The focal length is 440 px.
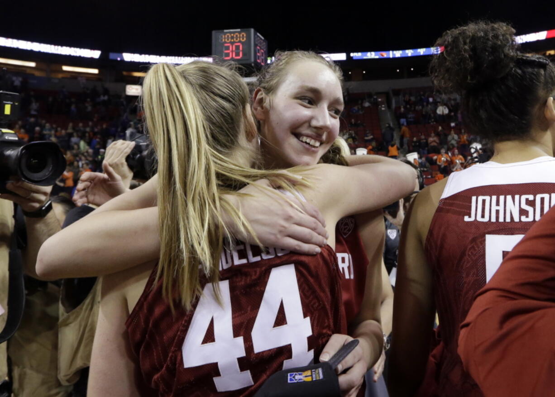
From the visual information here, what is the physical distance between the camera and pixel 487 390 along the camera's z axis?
24.6 inches

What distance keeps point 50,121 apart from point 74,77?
5.43m

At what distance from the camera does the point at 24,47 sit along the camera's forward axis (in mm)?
19516

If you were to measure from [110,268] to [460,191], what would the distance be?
88 centimetres

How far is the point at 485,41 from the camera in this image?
1.18 meters

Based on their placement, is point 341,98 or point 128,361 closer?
point 128,361

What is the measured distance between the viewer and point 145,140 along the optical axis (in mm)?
1896

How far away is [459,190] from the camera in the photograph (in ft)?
3.82

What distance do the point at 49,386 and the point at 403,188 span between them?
166 cm

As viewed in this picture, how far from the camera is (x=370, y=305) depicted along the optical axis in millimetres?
1326

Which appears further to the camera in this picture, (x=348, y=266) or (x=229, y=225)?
(x=348, y=266)

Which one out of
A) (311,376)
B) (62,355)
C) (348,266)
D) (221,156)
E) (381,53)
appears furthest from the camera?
(381,53)

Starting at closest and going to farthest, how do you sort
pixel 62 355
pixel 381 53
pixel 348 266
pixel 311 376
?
pixel 311 376
pixel 348 266
pixel 62 355
pixel 381 53

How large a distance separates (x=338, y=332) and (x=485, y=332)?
458mm

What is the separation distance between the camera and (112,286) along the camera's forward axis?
3.27 feet

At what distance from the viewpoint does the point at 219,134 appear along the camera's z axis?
3.45 ft

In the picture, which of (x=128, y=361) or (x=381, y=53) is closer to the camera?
(x=128, y=361)

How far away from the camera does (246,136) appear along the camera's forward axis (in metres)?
1.15

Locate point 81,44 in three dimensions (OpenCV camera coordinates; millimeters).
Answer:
(-9454, -7465, 21375)

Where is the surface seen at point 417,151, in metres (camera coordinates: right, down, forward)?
(4.79, -1.62, 15.18)

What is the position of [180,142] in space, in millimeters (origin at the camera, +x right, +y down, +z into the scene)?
(-210, -122, 956)

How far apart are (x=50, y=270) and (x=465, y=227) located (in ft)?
3.19

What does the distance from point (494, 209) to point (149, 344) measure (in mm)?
871
